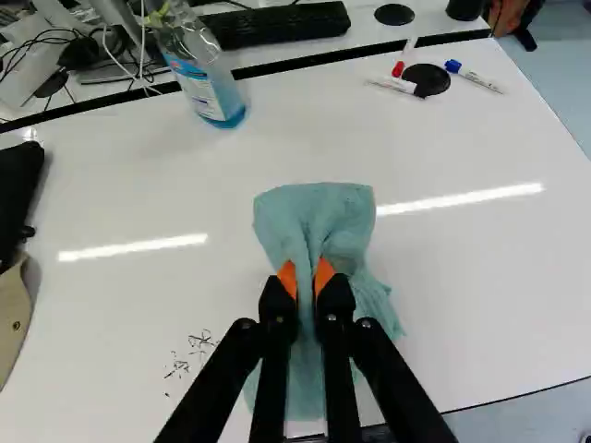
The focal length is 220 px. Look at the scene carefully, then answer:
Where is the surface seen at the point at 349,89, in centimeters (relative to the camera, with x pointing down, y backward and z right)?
(-27.1, -42.1, 8.9)

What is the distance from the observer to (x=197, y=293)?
30.1 centimetres

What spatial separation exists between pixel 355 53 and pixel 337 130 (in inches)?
8.63

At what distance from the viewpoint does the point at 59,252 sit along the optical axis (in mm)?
342

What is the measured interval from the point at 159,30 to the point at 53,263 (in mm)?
380

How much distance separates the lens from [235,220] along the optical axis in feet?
1.106

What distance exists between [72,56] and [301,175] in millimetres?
584

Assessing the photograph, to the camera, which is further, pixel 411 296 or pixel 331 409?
pixel 411 296

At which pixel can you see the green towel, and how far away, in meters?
(319, 217), 0.157 meters

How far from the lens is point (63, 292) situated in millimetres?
317

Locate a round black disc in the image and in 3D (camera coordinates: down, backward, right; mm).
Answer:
(428, 79), at (-283, -409, 235)

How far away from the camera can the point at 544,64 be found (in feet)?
4.771

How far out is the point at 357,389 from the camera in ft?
0.812

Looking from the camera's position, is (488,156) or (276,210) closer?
(276,210)

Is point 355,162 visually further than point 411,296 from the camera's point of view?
Yes

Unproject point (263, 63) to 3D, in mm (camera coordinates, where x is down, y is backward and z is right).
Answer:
(-355, -464, -84)

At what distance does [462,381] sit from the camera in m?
0.242

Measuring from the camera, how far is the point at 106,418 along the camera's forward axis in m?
0.255

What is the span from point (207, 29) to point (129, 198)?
285 millimetres
